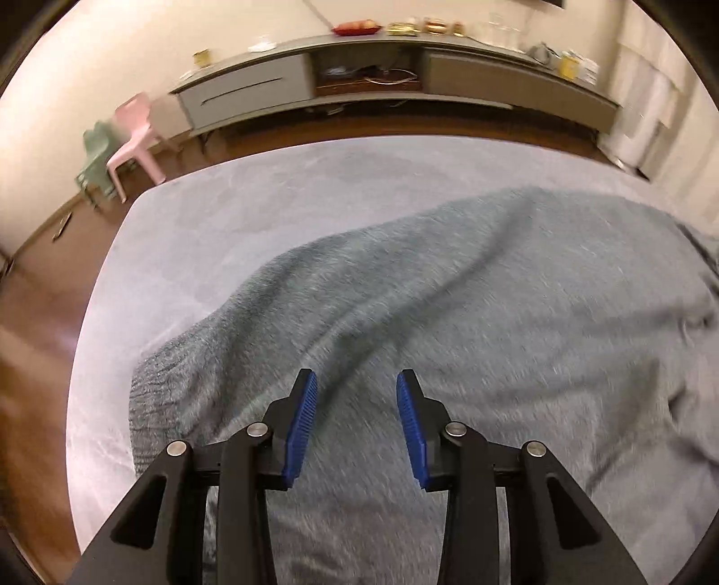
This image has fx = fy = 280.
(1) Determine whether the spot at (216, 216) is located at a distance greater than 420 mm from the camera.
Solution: no
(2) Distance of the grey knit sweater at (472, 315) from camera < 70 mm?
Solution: no
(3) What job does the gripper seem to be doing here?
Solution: Handling or folding grey fabric
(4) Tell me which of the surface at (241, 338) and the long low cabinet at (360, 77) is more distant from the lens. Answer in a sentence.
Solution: The long low cabinet at (360, 77) is further.
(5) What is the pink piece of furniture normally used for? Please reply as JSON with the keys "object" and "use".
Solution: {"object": "pink chair", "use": "sitting on"}
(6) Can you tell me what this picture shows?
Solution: A two-fingered gripper is held over a rumpled grey cloth on a pale surface, with a long low cabinet and small pink and green chairs in the background.
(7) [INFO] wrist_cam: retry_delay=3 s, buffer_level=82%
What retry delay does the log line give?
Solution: 3 s
